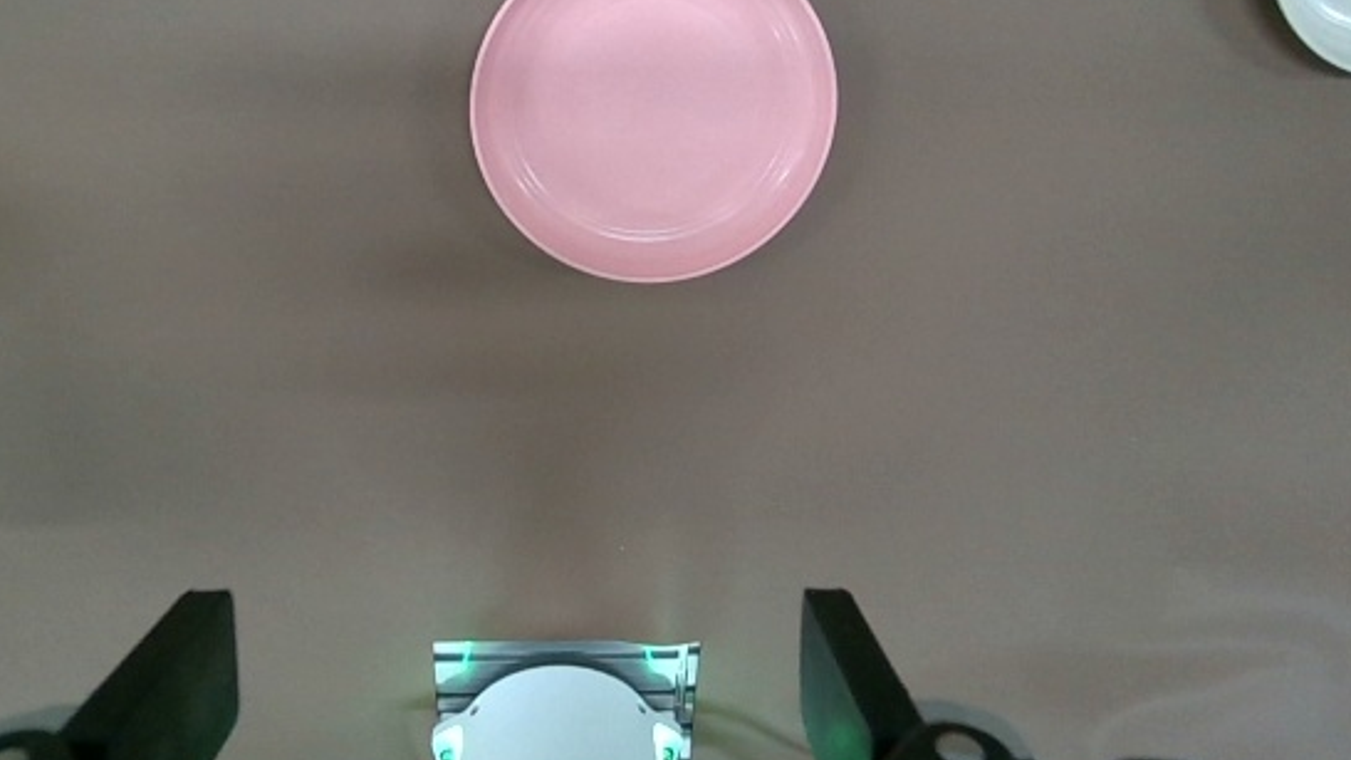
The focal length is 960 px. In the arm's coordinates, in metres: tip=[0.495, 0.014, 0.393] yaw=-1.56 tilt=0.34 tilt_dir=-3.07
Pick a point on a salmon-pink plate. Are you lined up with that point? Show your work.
Salmon-pink plate: at (656, 102)
Spot straight below the gripper: (544, 57)
Offset right in the picture ≈ 0.063 m
Offset up in the picture ≈ -0.028 m
Picture right, in the arm's axes = (cos(yaw), sin(yaw)) = (cos(-1.56), sin(-1.56)) = (0.011, -1.000)
Picture up, in the arm's axes = (-sin(yaw), cos(yaw)) = (1.000, 0.011)
Move = offset right × picture right + offset up × picture up = 0.063 × (0.011, -1.000) + (-0.028) × (1.000, 0.011) = (-0.027, -0.063) m
Target = tip + move = (0.495, 0.014) + (-0.027, -0.063) = (0.468, -0.049) m
Length of the move = √((-0.027)² + (-0.063)²) = 0.069 m
Lined up (within 0.02 m)? 0.069 ≥ 0.02, so no
